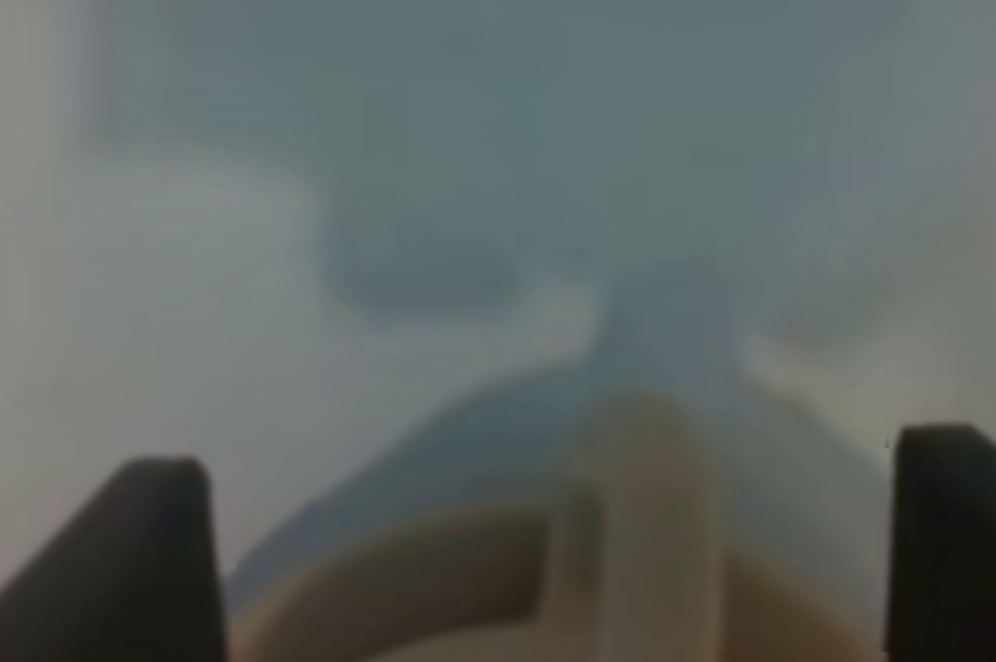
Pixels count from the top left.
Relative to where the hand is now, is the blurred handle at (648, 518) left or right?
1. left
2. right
2
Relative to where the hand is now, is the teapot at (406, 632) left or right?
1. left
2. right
1
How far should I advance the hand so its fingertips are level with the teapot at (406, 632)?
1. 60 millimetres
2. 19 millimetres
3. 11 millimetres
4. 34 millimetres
1
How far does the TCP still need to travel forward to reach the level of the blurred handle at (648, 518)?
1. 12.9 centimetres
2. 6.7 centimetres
2
